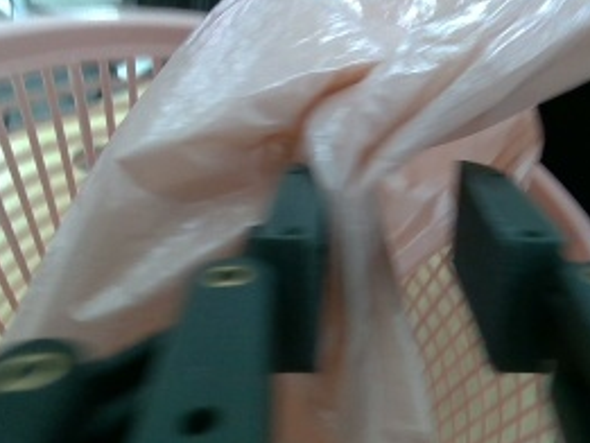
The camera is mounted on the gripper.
1. How far do you reckon point column 227, row 118 is from point column 227, row 161? (Unit: millimetres)
Approximately 11 mm.
2. In this picture, how far from the camera is point column 59, row 5? (Unit: millimetres)
Approximately 2016 mm.
3. What is the distance between the camera and point column 577, row 12? (Unit: millimetres)
Approximately 107 mm.
4. Going by depth from the camera, is point column 10, row 89 the nearer one relative to point column 227, row 118?
No.
